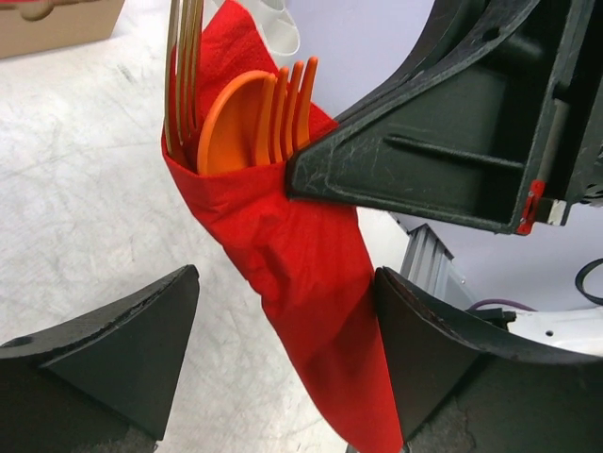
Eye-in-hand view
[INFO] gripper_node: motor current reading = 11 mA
For the log: distance between the spot at pixel 466,416 and the orange fork @ 265,128?
Answer:
about 8.4 cm
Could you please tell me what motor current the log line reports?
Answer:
The log line reports a motor current of 11 mA.
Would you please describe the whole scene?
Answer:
A red cloth or napkin is wrapped around an orange fork, a rounded orange utensil and some thin gold-coloured prongs or rods. Dark gripper parts are close to the bundle, over a pale, scuffed surface. Part of a cardboard box is visible at the top left, and some equipment and cables are on the right.
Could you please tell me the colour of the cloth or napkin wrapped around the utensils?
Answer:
Bright red
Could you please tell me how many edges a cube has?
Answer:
Twelve edges
Give me the range from the camera to the orange fork @ 265,128.
Answer:
about 10.6 cm
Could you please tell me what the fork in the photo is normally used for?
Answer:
A fork is normally used for picking up food and eating it.
